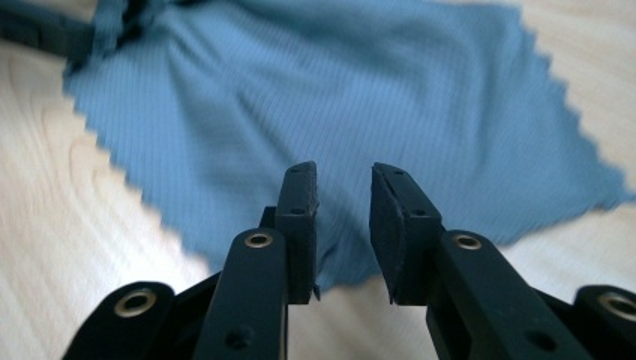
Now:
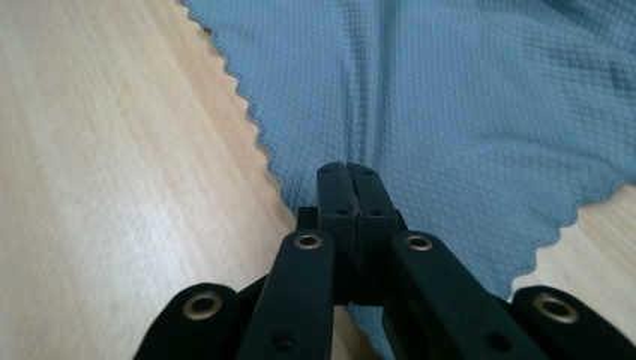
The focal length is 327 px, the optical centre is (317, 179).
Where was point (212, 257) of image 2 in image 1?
out of view
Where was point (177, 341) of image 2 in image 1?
on the gripper
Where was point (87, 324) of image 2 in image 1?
out of view
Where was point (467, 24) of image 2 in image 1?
[296, 105]
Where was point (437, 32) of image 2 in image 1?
[264, 123]
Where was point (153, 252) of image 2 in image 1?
out of view
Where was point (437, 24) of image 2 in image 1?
[264, 113]
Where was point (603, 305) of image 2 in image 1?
out of view
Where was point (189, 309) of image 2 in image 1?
on the gripper
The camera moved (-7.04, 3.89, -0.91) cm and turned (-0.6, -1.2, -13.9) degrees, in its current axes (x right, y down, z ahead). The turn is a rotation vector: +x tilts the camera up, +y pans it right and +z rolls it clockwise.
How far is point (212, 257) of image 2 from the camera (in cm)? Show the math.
In image 1: out of view, so can't triangulate
Estimated depth ≈ 10.6 cm
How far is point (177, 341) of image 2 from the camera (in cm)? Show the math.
In image 1: it moves with the camera, so can't triangulate
Estimated depth ≈ 5.1 cm
